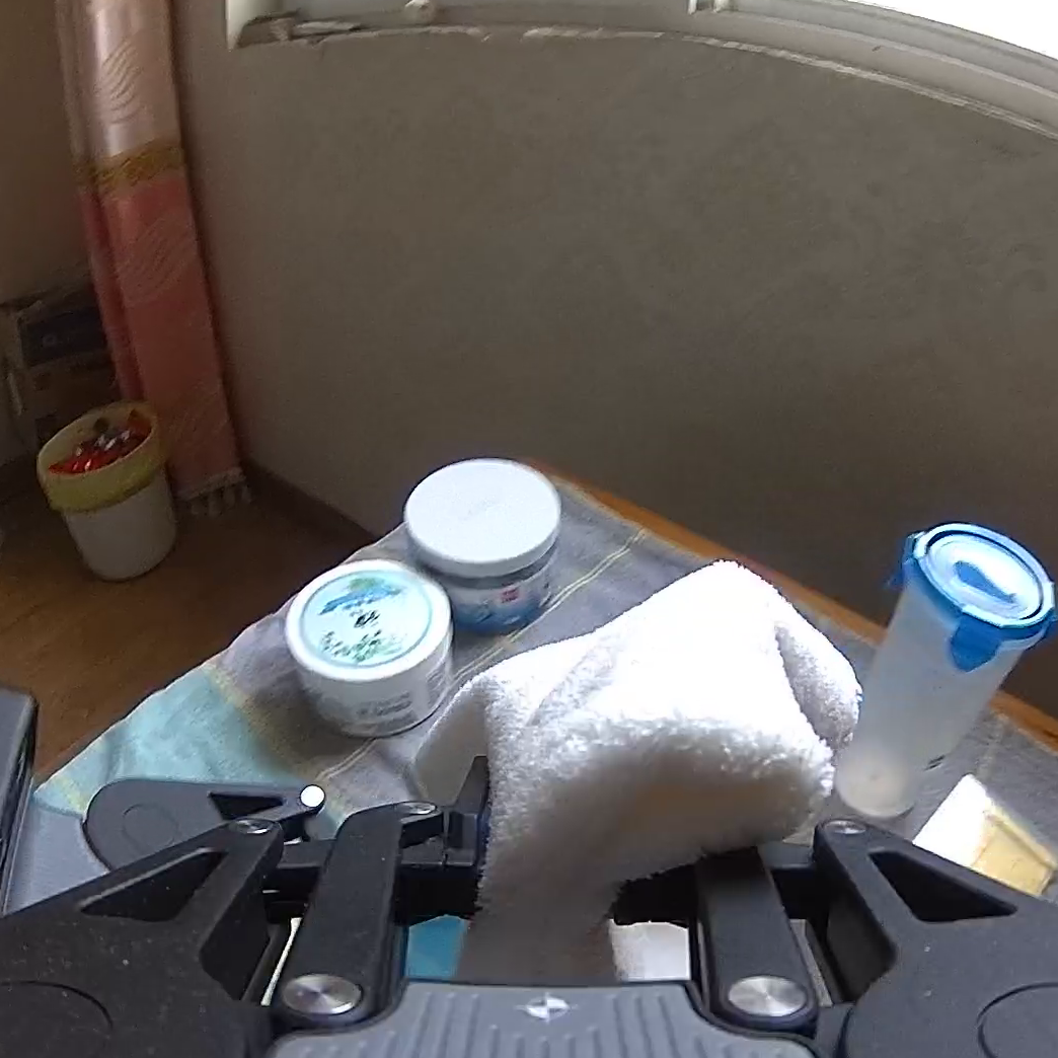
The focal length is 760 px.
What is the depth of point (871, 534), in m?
0.709
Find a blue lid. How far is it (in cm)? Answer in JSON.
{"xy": [996, 594], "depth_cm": 29.8}
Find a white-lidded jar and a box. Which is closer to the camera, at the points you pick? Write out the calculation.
White-lidded jar: at (366, 630), depth ≈ 42.9 cm
Box: at (56, 356), depth ≈ 124.2 cm
Depths: 42.9 < 124.2
Answer: white-lidded jar
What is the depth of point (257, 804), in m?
0.240
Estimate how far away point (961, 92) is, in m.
0.475
